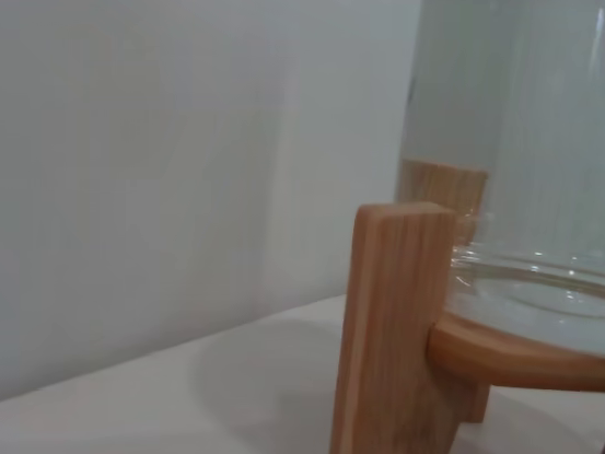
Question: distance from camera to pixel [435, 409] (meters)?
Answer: 0.242 m

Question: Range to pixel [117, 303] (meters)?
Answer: 0.409 m

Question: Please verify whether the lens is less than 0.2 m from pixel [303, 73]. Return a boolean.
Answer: false

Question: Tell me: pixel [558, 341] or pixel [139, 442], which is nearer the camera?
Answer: pixel [558, 341]

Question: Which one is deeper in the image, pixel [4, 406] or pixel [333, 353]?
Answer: pixel [333, 353]

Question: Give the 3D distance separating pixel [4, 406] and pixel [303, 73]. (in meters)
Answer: 0.290 m

